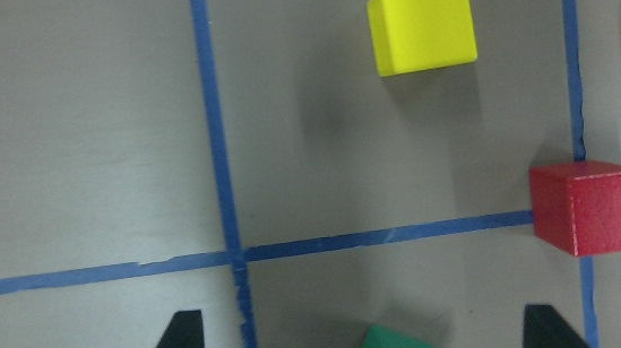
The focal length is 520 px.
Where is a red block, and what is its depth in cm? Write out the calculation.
Pixel: (588, 205)
Edges: (584, 161), (593, 253)
Apparent size = √((593 - 584)² + (253 - 161)²) = 92 px
Real size ≈ 6.0 cm
Distance from the camera = focal length × real size / apparent size = 520 × 6.0 / 92 = 33.9 cm
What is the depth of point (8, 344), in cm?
33.7
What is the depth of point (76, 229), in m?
0.34
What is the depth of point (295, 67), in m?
0.34
